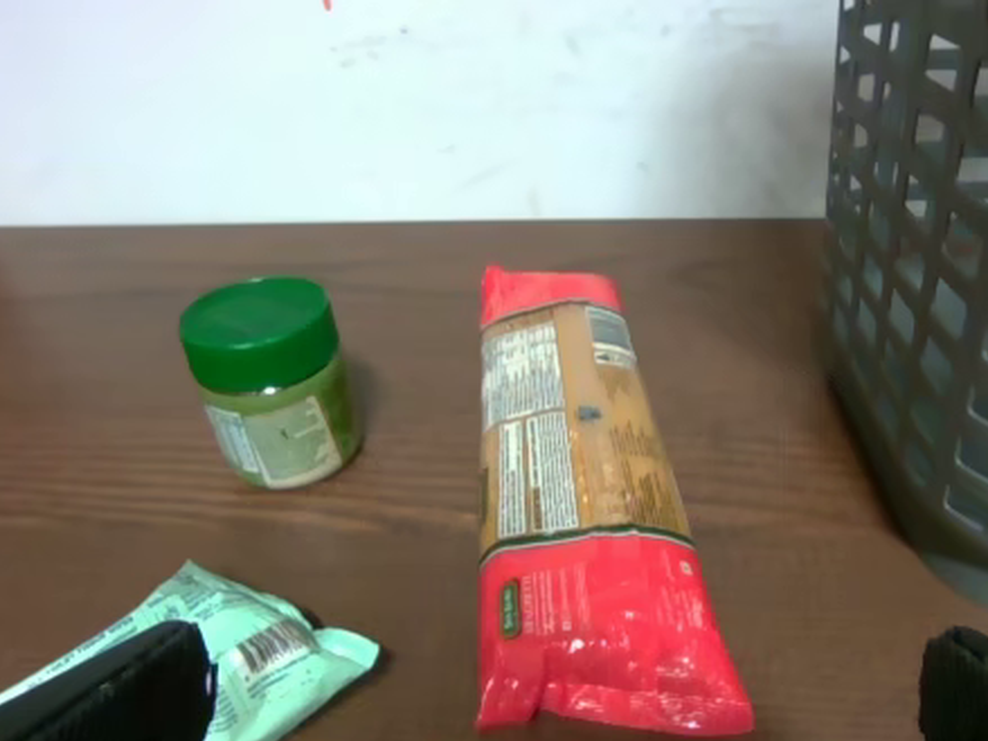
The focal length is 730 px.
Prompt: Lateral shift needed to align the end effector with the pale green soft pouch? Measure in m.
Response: left: 0.091 m

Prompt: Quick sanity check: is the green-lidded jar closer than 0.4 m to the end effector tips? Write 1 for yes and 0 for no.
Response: 1

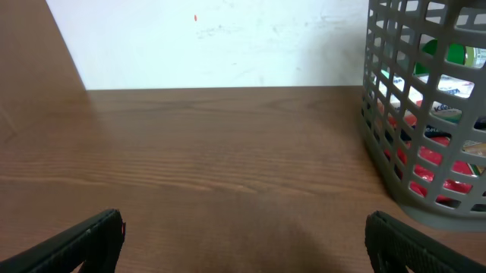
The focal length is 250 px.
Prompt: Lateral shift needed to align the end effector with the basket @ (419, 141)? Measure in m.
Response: right: 0.164 m

